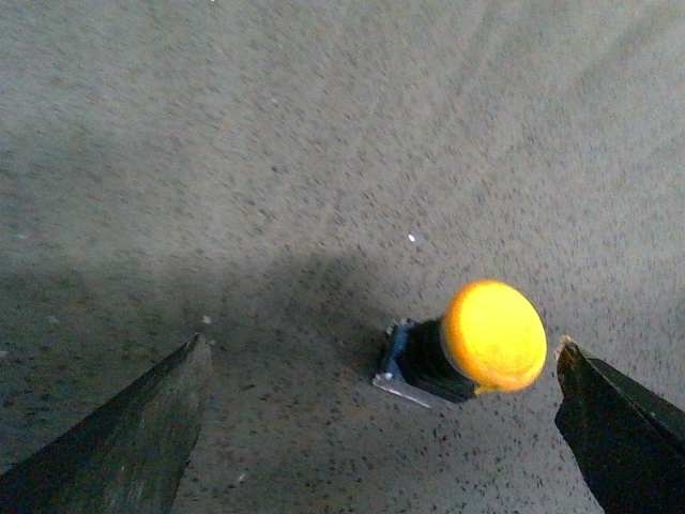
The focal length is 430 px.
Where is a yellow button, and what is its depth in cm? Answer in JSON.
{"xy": [496, 339], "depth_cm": 13.8}
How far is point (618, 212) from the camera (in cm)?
30.1
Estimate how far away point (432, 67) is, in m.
0.321
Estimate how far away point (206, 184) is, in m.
0.219
